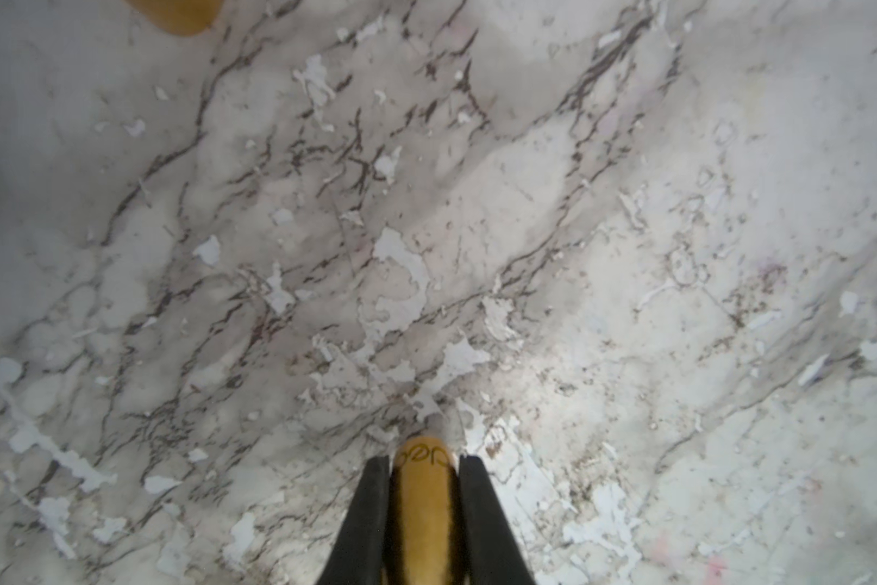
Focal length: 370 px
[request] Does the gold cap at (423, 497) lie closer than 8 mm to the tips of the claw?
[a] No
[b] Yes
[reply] [a] No
